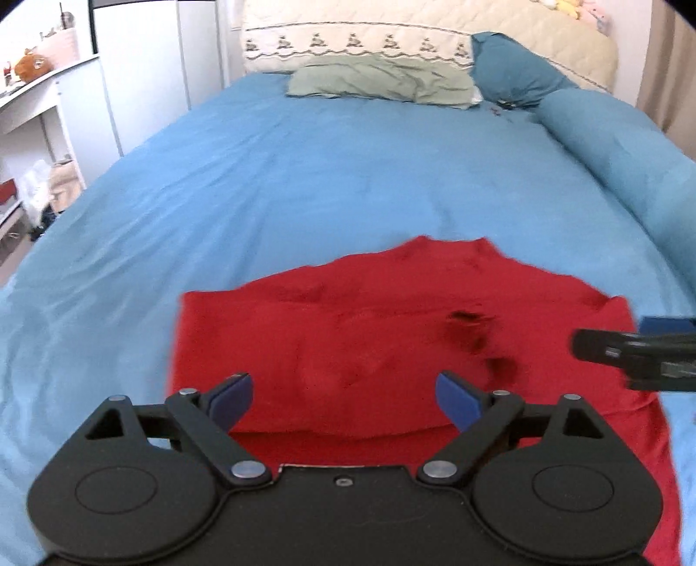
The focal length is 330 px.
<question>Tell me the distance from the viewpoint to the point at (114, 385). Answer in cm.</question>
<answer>23.6 cm from the camera.</answer>
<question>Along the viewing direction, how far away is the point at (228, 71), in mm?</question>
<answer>Depth: 1164 mm.</answer>
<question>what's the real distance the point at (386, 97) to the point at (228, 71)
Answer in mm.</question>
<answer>859 mm or so.</answer>
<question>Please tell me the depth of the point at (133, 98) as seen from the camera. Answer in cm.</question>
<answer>I'd say 69.1 cm.</answer>
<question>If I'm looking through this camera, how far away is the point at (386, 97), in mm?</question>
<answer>Estimated at 879 mm.</answer>
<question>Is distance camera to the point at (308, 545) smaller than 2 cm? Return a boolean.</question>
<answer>False</answer>
